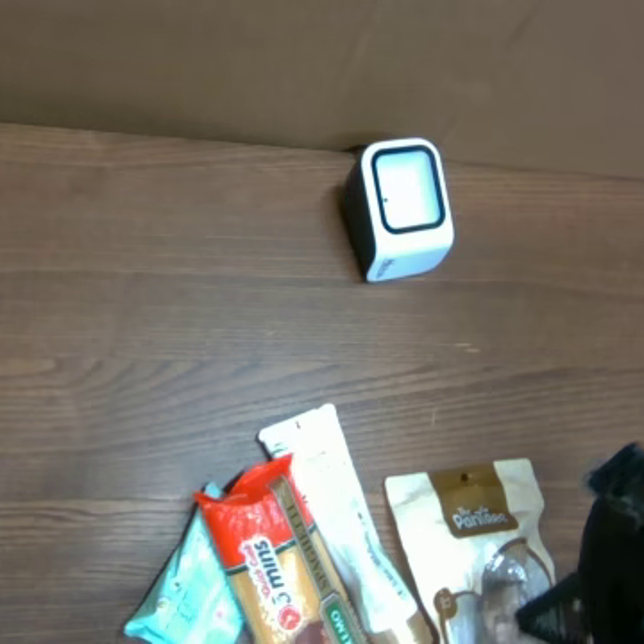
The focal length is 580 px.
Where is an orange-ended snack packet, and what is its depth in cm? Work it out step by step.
Pixel: (260, 521)
Opposite edges: (233, 586), (324, 548)
Apparent size = √((324 − 233)² + (586 − 548)²) = 99 px
Actual size ≈ 7.9 cm
Depth = focal length × actual size ÷ apparent size = 580 × 7.9 ÷ 99 = 46.3 cm
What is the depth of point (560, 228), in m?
0.701
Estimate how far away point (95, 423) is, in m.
0.514
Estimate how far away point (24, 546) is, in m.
0.468
